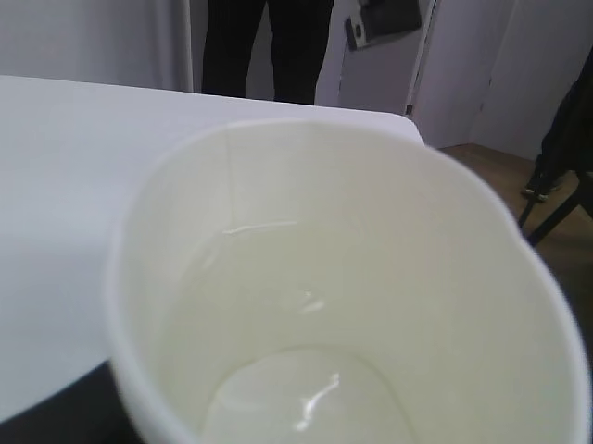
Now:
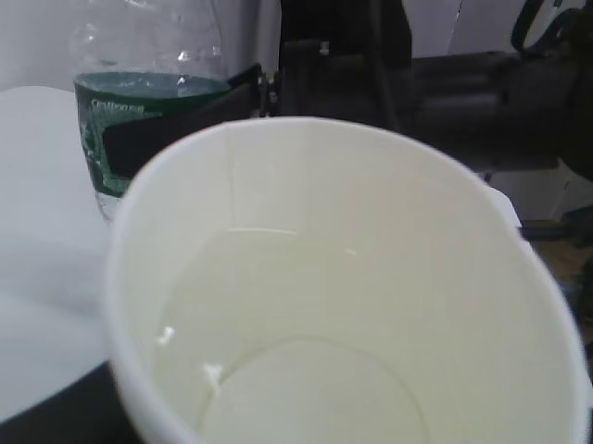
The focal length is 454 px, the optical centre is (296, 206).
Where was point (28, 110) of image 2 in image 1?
out of view
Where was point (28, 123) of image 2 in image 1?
out of view
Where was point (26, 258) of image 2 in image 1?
out of view
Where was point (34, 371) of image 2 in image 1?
out of view
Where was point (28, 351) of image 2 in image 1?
out of view
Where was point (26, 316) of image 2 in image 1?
out of view
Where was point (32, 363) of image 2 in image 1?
out of view
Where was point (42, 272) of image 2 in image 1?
out of view
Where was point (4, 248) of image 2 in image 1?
out of view
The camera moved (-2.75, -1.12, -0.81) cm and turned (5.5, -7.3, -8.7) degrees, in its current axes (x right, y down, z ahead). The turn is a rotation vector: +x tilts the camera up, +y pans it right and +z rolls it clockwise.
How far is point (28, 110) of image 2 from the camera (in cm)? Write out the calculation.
Same point in image 1: out of view, so can't triangulate
Depth ~ 52.8 cm
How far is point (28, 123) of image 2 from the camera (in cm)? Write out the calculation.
Same point in image 1: out of view, so can't triangulate
Depth ~ 49.7 cm
